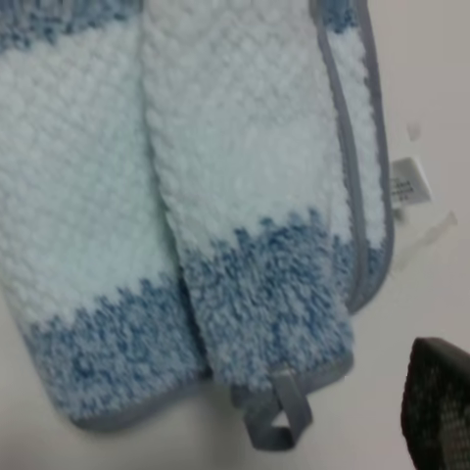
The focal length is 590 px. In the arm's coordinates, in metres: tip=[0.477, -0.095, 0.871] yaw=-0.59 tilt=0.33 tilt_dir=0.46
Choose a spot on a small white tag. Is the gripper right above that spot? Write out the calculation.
Small white tag: pixel (409, 188)
Where the gripper would land: (113, 292)
Error right in the picture ≈ 0.129 m
Error up in the picture ≈ 0.036 m
Picture right, in the arm's axes = (cos(yaw), sin(yaw)) = (cos(-0.59), sin(-0.59)) = (0.831, -0.556)
Picture up, in the arm's axes = (-sin(yaw), cos(yaw)) = (0.556, 0.831)
Move = error right × picture right + error up × picture up = 0.129 × (0.831, -0.556) + 0.036 × (0.556, 0.831) = (0.127, -0.042) m
Target = tip + move = (0.477, -0.095) + (0.127, -0.042) = (0.604, -0.137) m
Distance to move = √(0.127² + (-0.042)²) = 0.134 m
Lined up (within 0.02 m)? 0.134 ≥ 0.02, so no
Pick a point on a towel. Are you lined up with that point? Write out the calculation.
Towel: pixel (40, 78)
Where the gripper would land: (113, 292)
Error right in the picture ≈ -0.024 m
Error up in the picture ≈ 0.072 m
Picture right, in the arm's axes = (cos(yaw), sin(yaw)) = (cos(-0.59), sin(-0.59)) = (0.831, -0.556)
Picture up, in the arm's axes = (-sin(yaw), cos(yaw)) = (0.556, 0.831)
Move = error right × picture right + error up × picture up = -0.024 × (0.831, -0.556) + 0.072 × (0.556, 0.831) = (0.020, 0.073) m
Target = tip + move = (0.477, -0.095) + (0.020, 0.073) = (0.497, -0.022) m
Distance to move = √(0.020² + 0.073²) = 0.076 m
Lined up (within 0.02 m)? 0.076 ≥ 0.02, so no
